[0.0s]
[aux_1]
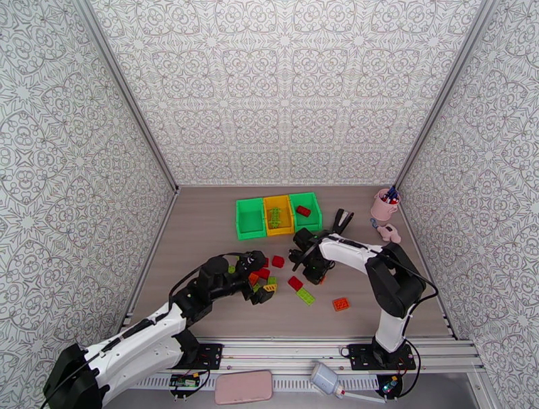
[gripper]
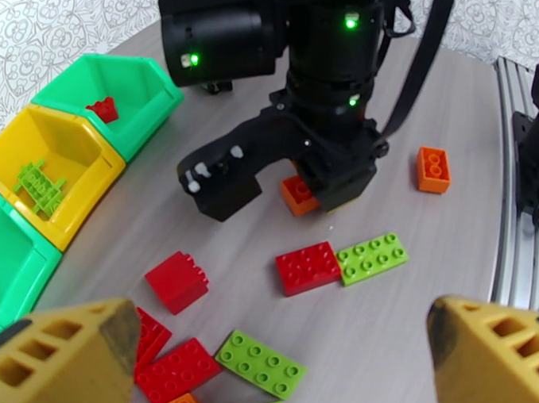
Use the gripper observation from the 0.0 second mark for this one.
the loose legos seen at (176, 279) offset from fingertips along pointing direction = 11.5cm
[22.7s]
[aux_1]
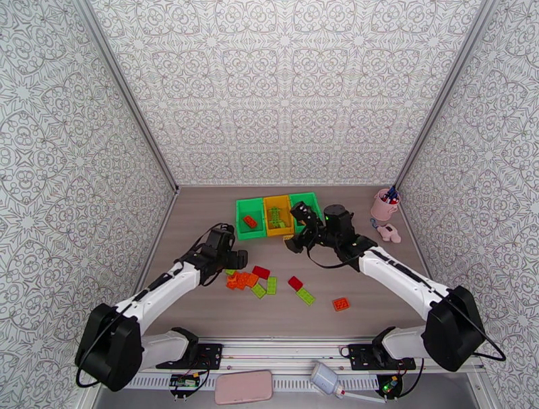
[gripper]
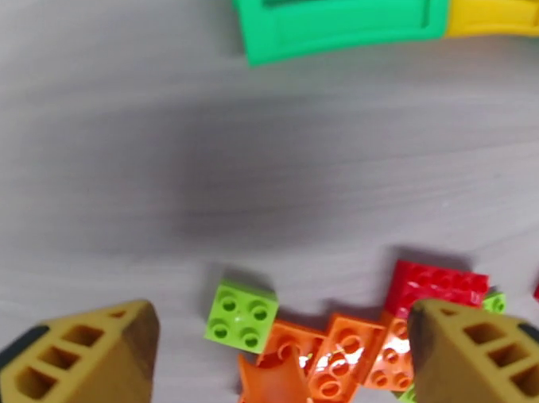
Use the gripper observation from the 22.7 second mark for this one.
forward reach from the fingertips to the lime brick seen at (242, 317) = 4.2cm
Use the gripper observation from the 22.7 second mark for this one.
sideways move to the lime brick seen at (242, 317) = left by 1.9cm
